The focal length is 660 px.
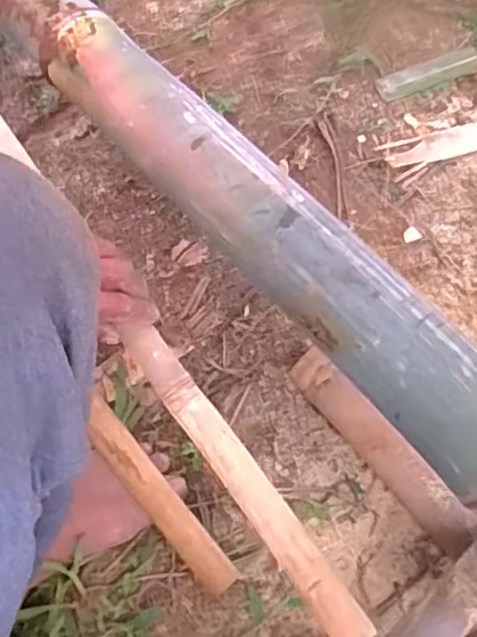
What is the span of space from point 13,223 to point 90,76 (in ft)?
1.242

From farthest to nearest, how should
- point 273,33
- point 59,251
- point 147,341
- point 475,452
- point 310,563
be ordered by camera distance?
point 273,33, point 147,341, point 310,563, point 475,452, point 59,251

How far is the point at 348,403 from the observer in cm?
59.2

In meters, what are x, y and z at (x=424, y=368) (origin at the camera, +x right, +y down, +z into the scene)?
(0.119, 0.032, 0.432)

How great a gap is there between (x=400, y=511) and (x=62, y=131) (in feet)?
1.860

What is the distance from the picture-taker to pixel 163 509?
1.862 feet

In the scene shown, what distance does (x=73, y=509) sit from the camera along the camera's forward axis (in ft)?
1.792

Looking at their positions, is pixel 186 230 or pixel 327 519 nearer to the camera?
pixel 327 519

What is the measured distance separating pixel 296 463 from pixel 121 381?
18.7cm

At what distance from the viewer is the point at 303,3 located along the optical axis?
0.864m

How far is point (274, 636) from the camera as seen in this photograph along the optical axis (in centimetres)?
56.7

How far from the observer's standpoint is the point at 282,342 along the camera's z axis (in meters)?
0.680

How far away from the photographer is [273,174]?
1.682ft

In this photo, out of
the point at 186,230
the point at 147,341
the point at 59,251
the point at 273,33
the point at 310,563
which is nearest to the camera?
the point at 59,251

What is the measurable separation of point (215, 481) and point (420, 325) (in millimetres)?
263

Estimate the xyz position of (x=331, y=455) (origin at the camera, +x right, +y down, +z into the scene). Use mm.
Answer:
(87, 128, 632)

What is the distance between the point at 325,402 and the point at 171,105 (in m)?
0.297

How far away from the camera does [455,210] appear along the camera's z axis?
749 millimetres

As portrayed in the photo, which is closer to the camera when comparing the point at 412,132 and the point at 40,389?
the point at 40,389

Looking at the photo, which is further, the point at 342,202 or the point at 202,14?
the point at 202,14

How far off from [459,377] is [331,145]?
0.419m

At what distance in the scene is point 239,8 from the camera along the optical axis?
33.68 inches

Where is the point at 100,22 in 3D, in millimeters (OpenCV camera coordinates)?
(-128, -276, 592)
